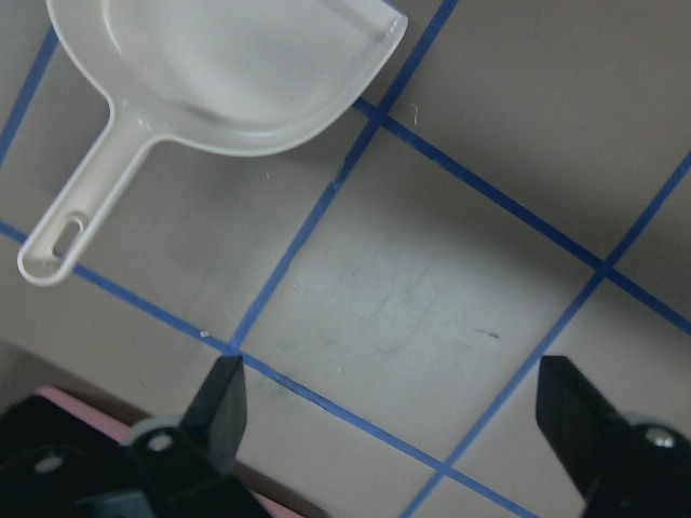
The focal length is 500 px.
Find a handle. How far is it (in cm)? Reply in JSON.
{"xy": [90, 202], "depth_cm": 38.8}
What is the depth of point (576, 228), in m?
0.42
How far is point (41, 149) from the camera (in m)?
0.40
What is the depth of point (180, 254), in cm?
41.1
